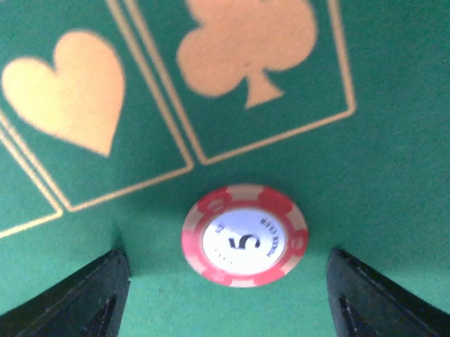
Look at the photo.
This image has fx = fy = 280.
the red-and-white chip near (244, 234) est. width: 40 millimetres
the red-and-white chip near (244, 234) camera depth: 86 millimetres
